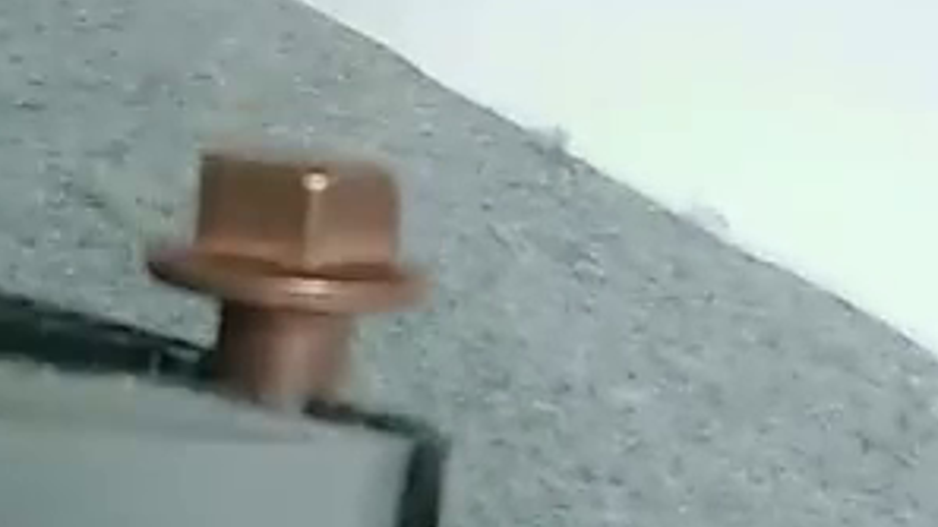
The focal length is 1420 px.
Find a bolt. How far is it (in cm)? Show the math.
Position in the image: (298, 231)
Endpoints: (225, 384), (346, 163)
Size in pixels = sqrt((346 - 225)**2 + (384 - 163)**2) = 252 px
True size ~ 1.7 cm
Distance from the camera = focal length * true size / size in pixels = 1420 * 1.7 / 252 = 9.6 cm
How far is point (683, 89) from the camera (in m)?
0.476
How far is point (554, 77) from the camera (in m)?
0.503
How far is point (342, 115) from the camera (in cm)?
48.3
